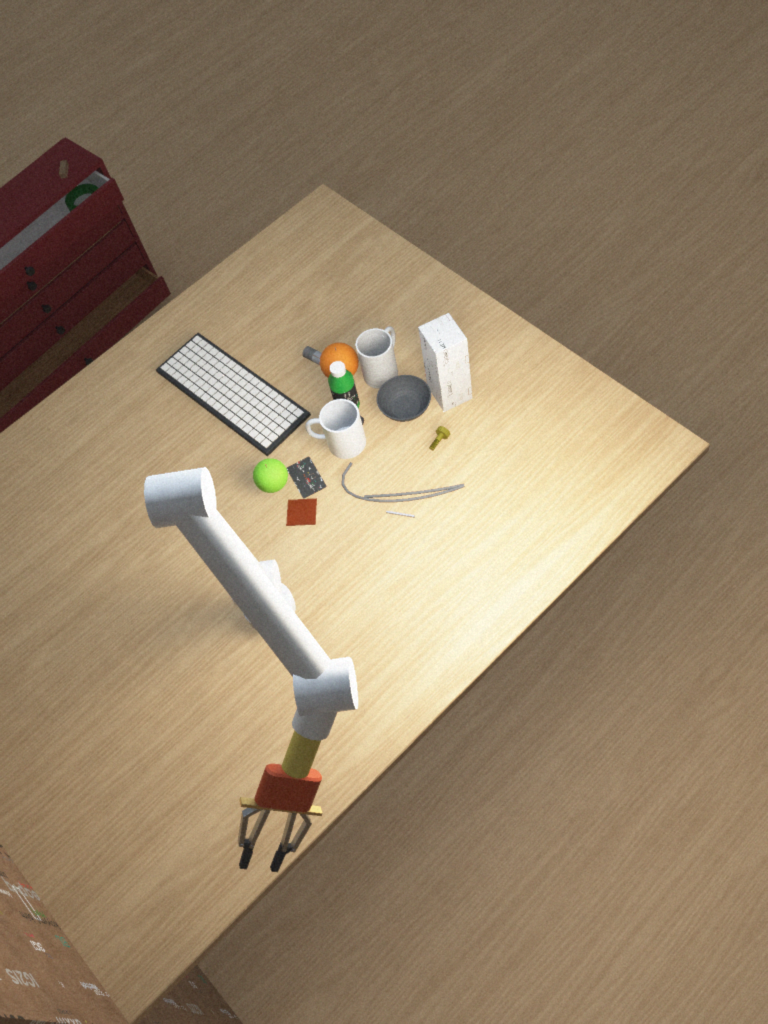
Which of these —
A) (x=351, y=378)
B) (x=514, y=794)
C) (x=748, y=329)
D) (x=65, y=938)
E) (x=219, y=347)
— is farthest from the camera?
(x=748, y=329)

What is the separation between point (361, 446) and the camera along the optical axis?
6.630 ft

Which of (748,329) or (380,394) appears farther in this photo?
(748,329)

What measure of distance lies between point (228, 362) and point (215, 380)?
54mm

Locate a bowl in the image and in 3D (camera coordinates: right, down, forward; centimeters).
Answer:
[404, 398], at (4.3, -23.7, 207.9)

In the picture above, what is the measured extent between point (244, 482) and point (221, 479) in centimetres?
5.0

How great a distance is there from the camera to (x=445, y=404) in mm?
2034

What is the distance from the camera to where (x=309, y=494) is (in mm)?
1999

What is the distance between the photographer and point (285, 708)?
5.865ft

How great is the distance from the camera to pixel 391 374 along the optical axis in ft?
6.826

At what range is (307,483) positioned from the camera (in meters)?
2.012

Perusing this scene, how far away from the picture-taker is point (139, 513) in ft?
6.663

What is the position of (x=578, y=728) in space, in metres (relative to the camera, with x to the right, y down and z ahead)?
(0.490, 0.546, 2.514)

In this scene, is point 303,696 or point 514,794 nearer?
point 303,696

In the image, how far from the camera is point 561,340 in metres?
3.108

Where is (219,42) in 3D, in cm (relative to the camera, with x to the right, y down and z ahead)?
(-67.0, -191.1, 406.0)

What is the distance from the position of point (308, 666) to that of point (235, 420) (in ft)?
2.807

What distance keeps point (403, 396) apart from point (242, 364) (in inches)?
14.46
